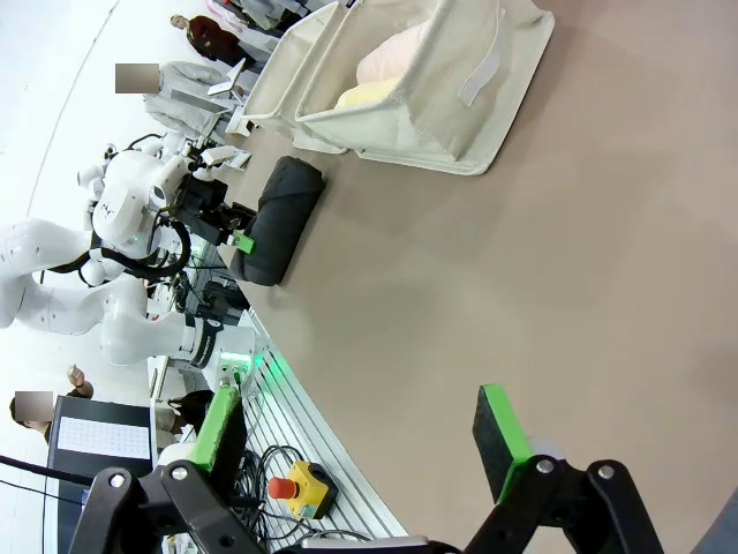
> Let me know whether the emergency stop button @ (x=302, y=486) is farther from the camera than 30 cm.
Yep.
> Compute the depth of the point at (x=99, y=59) in camera coordinates.
~365.6 cm.
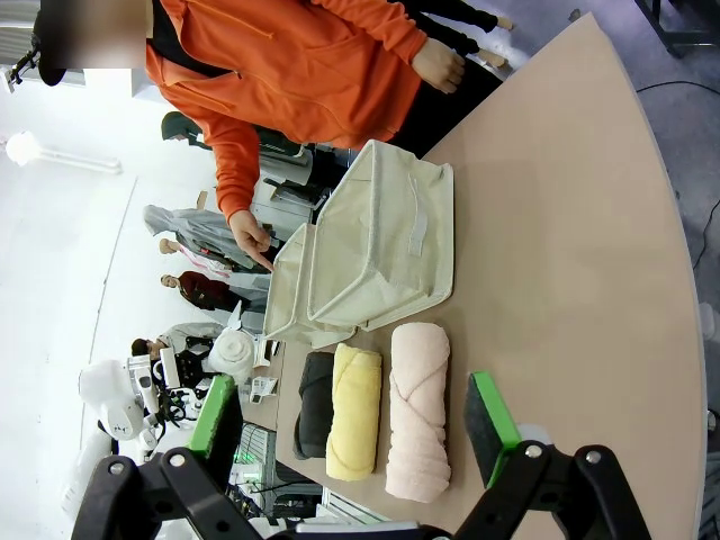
> Let me know whether the point at (x=136, y=315) is farther from the camera than 260 cm.
Yep.
> Compute the depth of the pink towel @ (x=417, y=417) in camera coordinates.
~45.5 cm.
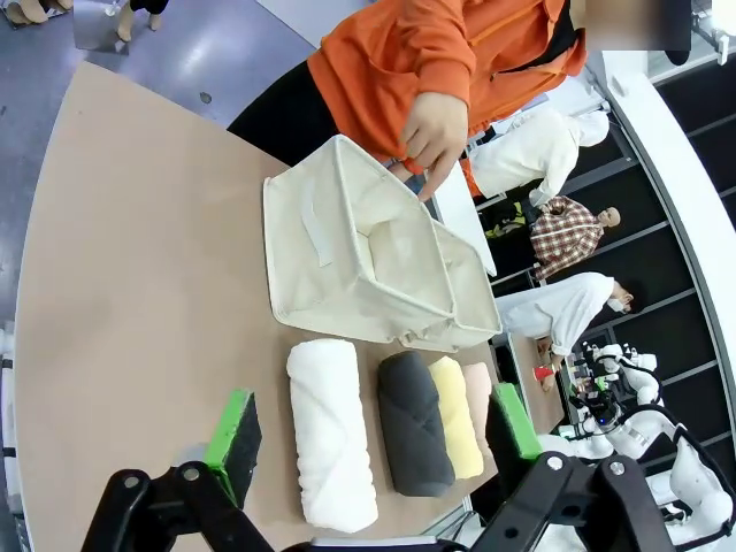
> Let me know whether the white towel @ (x=331, y=435) is farther from the camera than 21 cm.
Yep.
> Compute the depth of the point at (x=706, y=127) in camera coordinates.
~330.6 cm.
